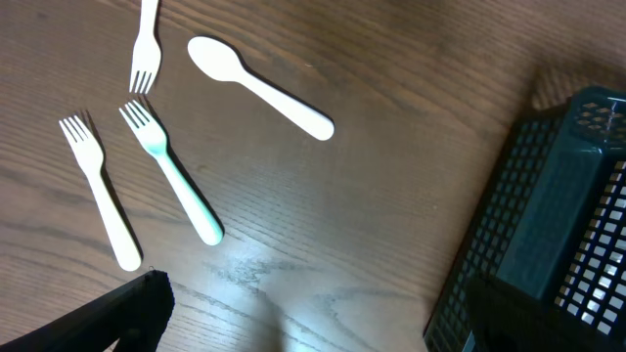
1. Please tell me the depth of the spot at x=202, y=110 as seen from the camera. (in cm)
Around 31.6 centimeters
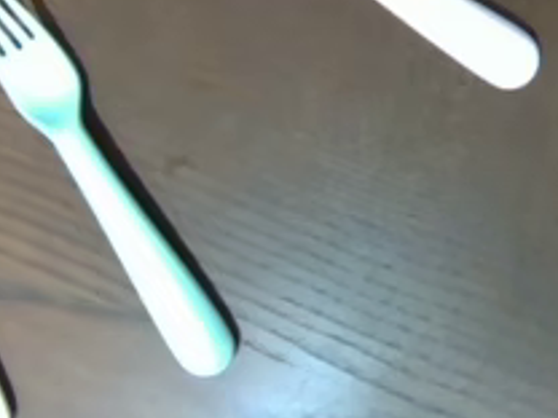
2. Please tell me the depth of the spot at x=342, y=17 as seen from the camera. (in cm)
Around 32.0 centimeters
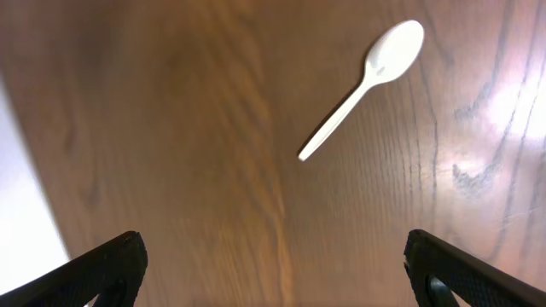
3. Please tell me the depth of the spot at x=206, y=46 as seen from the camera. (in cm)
Around 29.1 centimeters
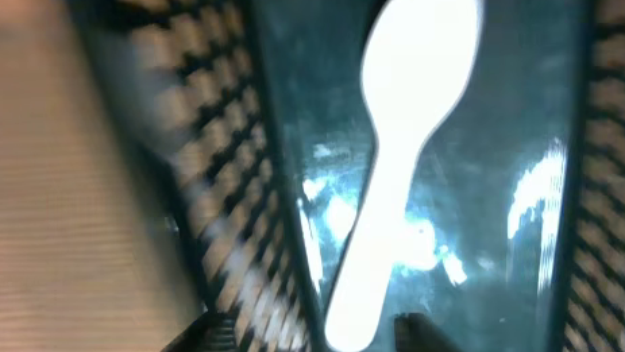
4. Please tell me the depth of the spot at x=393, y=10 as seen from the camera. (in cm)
Around 13.8 centimeters
